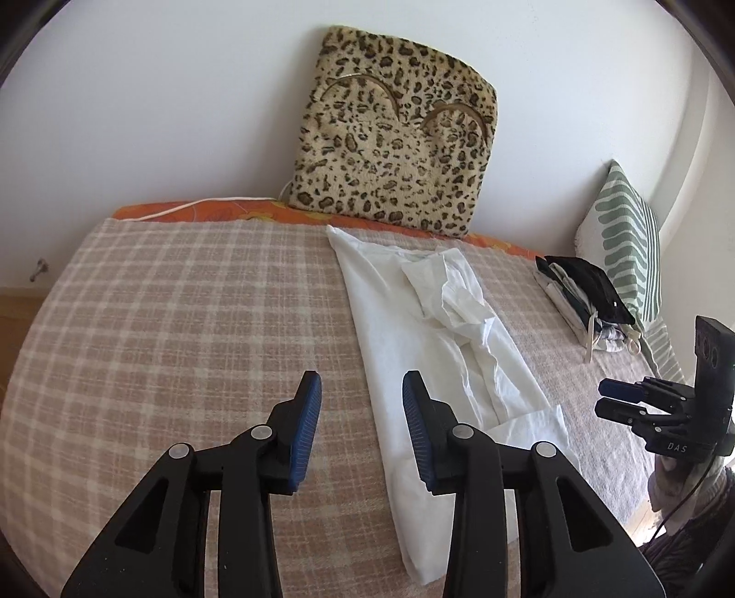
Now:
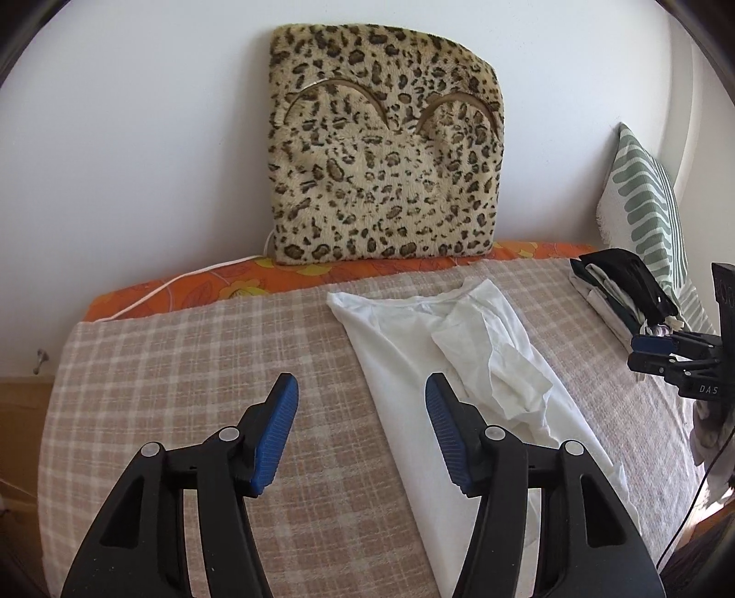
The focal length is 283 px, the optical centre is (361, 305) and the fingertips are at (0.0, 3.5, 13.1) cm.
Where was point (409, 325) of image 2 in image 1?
[385, 259]
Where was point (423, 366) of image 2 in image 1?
[393, 287]
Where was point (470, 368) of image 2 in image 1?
[428, 292]
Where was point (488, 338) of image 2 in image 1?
[445, 276]
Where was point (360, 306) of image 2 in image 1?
[350, 240]
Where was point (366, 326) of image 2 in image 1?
[353, 250]
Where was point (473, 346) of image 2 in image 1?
[432, 278]
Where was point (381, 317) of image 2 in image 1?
[364, 251]
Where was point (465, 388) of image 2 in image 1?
[422, 307]
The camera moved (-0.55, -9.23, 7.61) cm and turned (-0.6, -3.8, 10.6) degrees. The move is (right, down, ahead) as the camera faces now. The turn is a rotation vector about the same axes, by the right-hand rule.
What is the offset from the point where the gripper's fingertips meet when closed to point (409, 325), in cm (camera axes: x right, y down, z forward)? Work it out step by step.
In image 1: (385, 259)
Lens distortion: small
Without the rotation = (385, 259) rotated by (0.6, 3.8, -10.6) degrees = (395, 250)
Disparity in y = 250 - 325 = -75 px
Pixels from centre = 250 - 305 = -55 px
Depth = (focal length · move down - pixels from centre · move ahead) / disparity = (283 · (-9.23) - (-55) · 7.61) / (-75) = (-2612.09 - (-418.55)) / (-75) = -2193.54 / (-75) = 29.2 cm
Right of the camera = (x - centre x) · depth / focal length = (409 - 361) · 29.2 / 283 = 5.0 cm
Down from the camera = (y - centre y) · depth / focal length = (325 - 305) · 29.2 / 283 = 2.1 cm
From the fingertips = (right, down, depth) - fingertips = (5.0, 2.1, 29.2) - (0.0, 3.5, 13.1) = (5.0, -1.4, 16.1) cm
Between the fingers? no
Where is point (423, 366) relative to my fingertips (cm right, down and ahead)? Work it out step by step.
In image 1: (393, 287)
Lens distortion: small
Without the rotation = (393, 287) rotated by (0.6, 3.8, -10.6) degrees = (408, 276)
Disparity in y = 276 - 366 = -90 px
Pixels from centre = 276 - 305 = -29 px
Depth = (focal length · move down - pixels from centre · move ahead) / disparity = (283 · (-9.23) - (-29) · 7.61) / (-90) = (-2612.09 - (-220.69)) / (-90) = -2391.4 / (-90) = 26.6 cm
Right of the camera ≈ 6.0 cm
Down from the camera ≈ 5.9 cm
From the fingertips = (right, down, depth) - fingertips = (6.0, 5.9, 26.6) - (0.0, 3.5, 13.1) = (6.0, 2.4, 13.5) cm
Between the fingers? no
